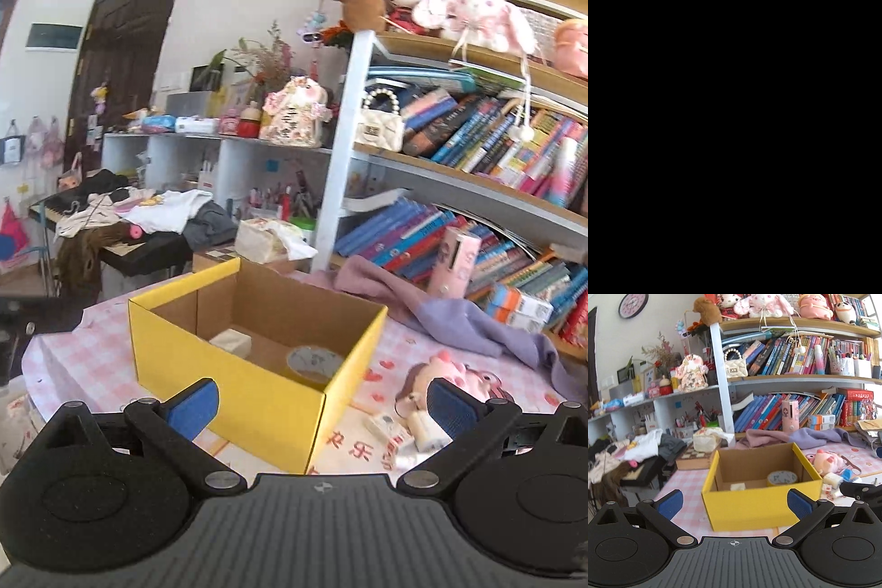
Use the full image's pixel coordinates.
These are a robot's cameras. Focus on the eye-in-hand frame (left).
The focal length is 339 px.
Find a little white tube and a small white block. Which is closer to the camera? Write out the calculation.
Little white tube: at (422, 427), depth ≈ 37.0 cm
Small white block: at (233, 342), depth ≈ 44.7 cm
Comparison: 37.0 < 44.7
Closer: little white tube
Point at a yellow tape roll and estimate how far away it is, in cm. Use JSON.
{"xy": [314, 362], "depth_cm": 43.0}
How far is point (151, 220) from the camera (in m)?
0.78
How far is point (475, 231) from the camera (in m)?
0.70
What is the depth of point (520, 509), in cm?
4.3
